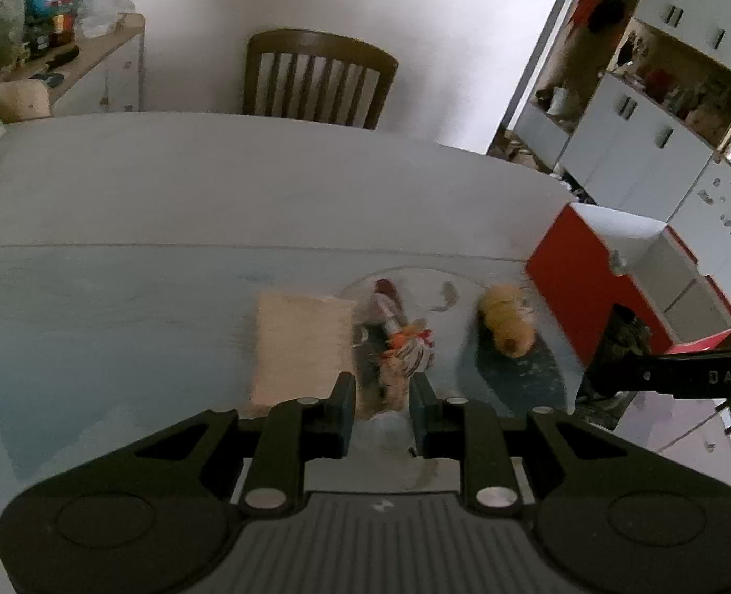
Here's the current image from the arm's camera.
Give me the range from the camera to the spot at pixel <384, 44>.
1071 millimetres.
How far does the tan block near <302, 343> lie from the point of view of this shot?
294 millimetres.
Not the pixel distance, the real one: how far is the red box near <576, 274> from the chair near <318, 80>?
1057 millimetres.
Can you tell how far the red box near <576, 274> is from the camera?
400 millimetres.
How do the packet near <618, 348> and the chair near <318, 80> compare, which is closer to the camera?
The packet.
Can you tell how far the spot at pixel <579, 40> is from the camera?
2286 millimetres.
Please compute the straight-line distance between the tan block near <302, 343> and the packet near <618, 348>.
222 millimetres.
